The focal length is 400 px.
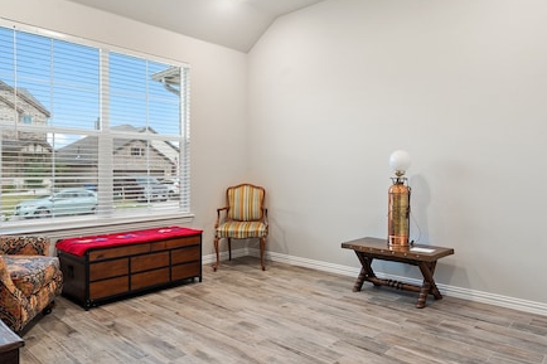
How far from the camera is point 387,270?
4035mm

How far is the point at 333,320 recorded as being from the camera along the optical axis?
3.10 metres

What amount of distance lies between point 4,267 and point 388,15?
12.6ft

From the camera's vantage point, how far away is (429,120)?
3620 millimetres

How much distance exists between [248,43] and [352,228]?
9.21 feet

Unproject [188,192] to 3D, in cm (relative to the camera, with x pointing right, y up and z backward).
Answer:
(-100, -12, -492)

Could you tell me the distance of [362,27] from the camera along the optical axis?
4.15m

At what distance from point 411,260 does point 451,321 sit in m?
0.56

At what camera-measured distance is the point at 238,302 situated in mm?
3595

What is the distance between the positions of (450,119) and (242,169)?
2871 millimetres

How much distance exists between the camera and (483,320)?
9.60ft

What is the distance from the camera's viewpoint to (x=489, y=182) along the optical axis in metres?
3.24

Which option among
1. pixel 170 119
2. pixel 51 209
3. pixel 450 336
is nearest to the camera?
pixel 450 336

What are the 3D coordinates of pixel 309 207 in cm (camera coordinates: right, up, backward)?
(44, -30, -473)

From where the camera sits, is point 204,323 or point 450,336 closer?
point 450,336

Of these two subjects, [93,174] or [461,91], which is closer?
[461,91]

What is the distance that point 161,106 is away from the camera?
4.75m

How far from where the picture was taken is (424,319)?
301cm

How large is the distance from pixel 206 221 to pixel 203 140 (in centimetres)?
100

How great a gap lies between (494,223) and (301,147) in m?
2.34

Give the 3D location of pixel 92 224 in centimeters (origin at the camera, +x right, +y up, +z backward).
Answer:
(-178, -42, -421)

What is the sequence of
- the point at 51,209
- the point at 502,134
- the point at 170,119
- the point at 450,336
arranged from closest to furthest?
the point at 450,336 → the point at 502,134 → the point at 51,209 → the point at 170,119
